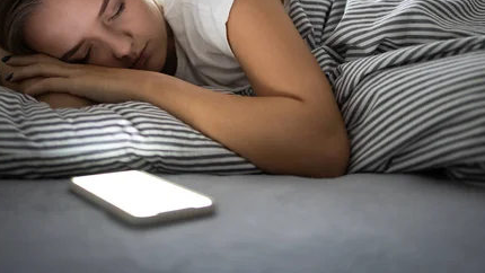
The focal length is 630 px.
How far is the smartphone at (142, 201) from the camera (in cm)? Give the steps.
Opposite edges: (83, 197), (211, 198)
Real size across the line of sight ≈ 14.9 cm
Apparent size = √((211 - 83)² + (198 - 197)²) = 128 px
Distance from the camera = focal length · real size / apparent size = 630 · 14.9 / 128 = 73.3 cm
